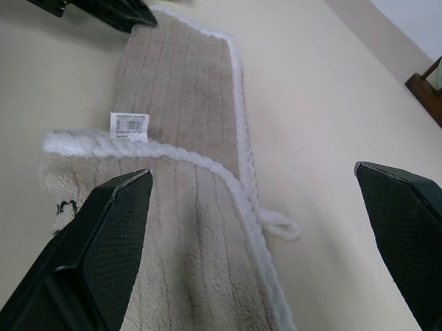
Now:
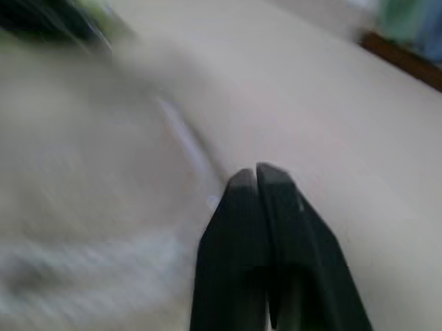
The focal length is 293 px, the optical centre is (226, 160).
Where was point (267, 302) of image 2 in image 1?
on the gripper
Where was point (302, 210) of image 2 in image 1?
on the gripper
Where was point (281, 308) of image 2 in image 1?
on the gripper
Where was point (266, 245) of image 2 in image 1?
on the gripper
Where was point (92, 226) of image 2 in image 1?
hidden
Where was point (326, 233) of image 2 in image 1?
on the gripper
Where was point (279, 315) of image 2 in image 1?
on the gripper
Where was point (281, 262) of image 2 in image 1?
on the gripper
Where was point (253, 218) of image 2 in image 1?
on the gripper
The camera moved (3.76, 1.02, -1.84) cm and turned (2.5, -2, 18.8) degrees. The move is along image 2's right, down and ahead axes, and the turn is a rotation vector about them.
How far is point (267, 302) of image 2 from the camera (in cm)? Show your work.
Same point in image 1: it moves with the camera, so can't triangulate
Estimated depth ≈ 6.4 cm
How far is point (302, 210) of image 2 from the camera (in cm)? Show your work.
Same point in image 1: it moves with the camera, so can't triangulate
Estimated depth ≈ 6.9 cm
